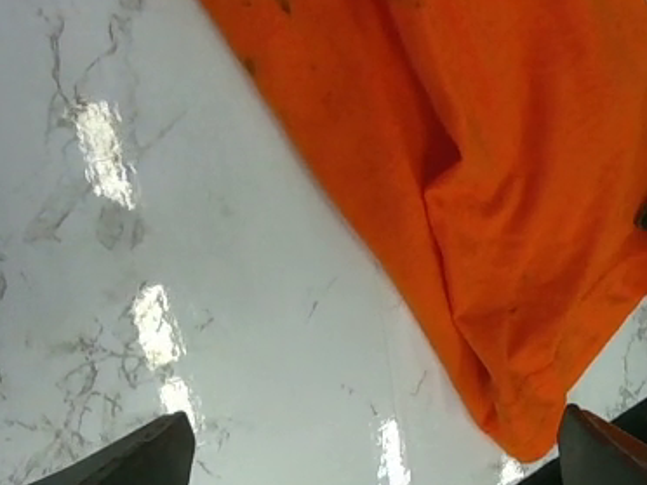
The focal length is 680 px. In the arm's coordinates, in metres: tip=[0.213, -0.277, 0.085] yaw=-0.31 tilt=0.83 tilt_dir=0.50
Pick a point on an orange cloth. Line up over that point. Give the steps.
Orange cloth: at (456, 73)
Going straight down, the gripper lands at: (221, 344)
Gap right in the picture: about 0.076 m
Gap up in the picture: about 0.079 m
Picture right, in the arm's axes = (cos(yaw), sin(yaw)) = (cos(-0.31), sin(-0.31)) = (0.952, -0.305)
Picture up, in the arm's axes = (-sin(yaw), cos(yaw)) = (0.305, 0.952)
Move = gap right * picture right + gap up * picture up = 0.076 * (0.952, -0.305) + 0.079 * (0.305, 0.952) = (0.096, 0.052) m
New position = tip + move = (0.213, -0.277) + (0.096, 0.052) = (0.309, -0.225) m
Length of the move = sqrt(0.096^2 + 0.052^2) = 0.109 m
Lined up before moving (within 0.02 m)? 0.109 >= 0.02, so no
